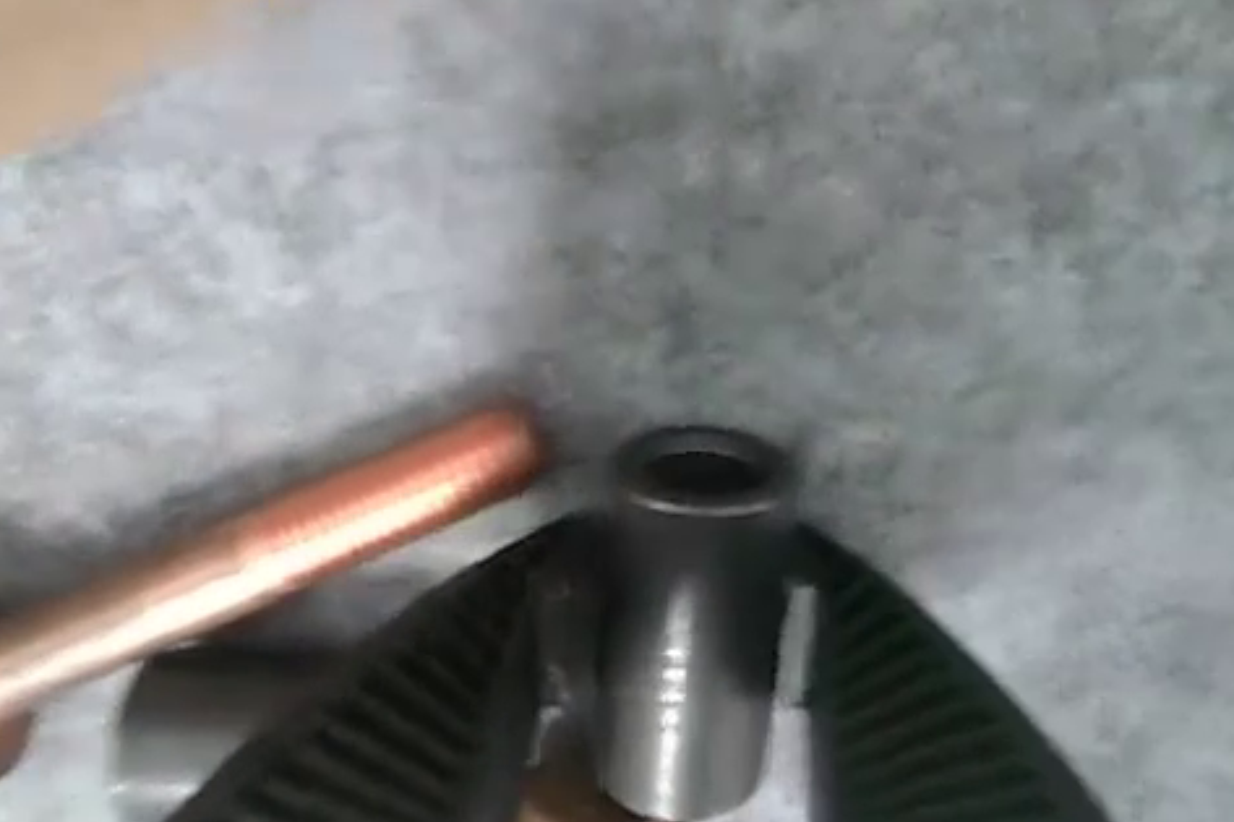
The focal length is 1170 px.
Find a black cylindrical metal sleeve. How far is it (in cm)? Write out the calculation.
Pixel: (700, 559)
Endpoints: (672, 820), (711, 428)
Size in pixels = sqrt((711 - 672)**2 + (820 - 428)**2) = 394 px
True size ~ 3.6 cm
Distance from the camera = focal length * true size / size in pixels = 1170 * 3.6 / 394 = 10.7 cm
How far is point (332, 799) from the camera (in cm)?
8.7
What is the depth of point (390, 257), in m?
0.105
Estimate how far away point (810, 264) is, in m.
0.104
